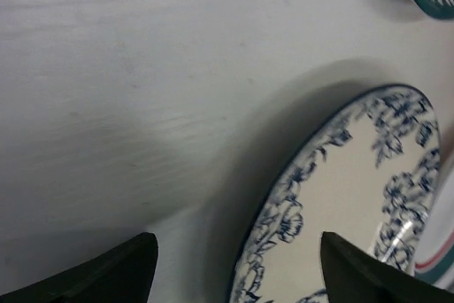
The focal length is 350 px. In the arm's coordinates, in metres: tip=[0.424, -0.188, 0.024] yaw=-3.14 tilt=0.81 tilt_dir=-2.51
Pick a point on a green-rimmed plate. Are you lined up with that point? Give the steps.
Green-rimmed plate: at (440, 1)
Spot straight below the gripper: (209, 221)
Error right in the image ≈ 0.149 m
Error up in the image ≈ 0.097 m
Image right, in the arm's axes = (cos(yaw), sin(yaw)) = (cos(-3.14), sin(-3.14)) = (-1.000, -0.002)
Image up, in the arm's axes = (-sin(yaw), cos(yaw)) = (0.002, -1.000)
Move = error right * image right + error up * image up = 0.149 * (-1.000, -0.002) + 0.097 * (0.002, -1.000) = (-0.149, -0.097) m
Goal = tip + move = (0.424, -0.188) + (-0.149, -0.097) = (0.275, -0.285) m
Length of the move = sqrt((-0.149)^2 + (-0.097)^2) = 0.178 m
Lined up (within 0.02 m)? 0.178 >= 0.02, so no
